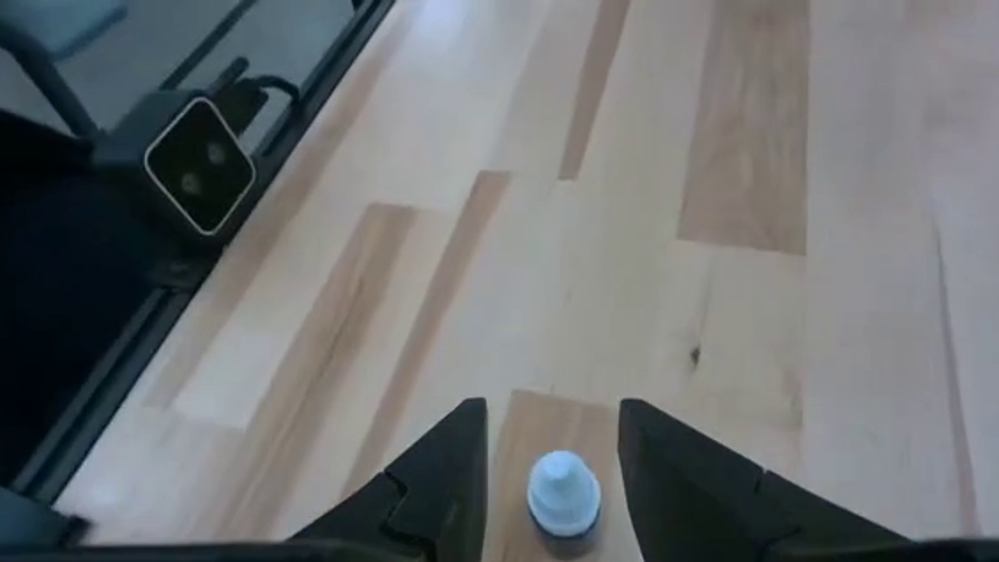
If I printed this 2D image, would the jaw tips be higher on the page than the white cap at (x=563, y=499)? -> yes
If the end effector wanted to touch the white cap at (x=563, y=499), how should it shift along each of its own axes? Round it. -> 0 cm to the right, 3 cm down, 1 cm forward
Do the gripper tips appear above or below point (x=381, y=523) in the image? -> above
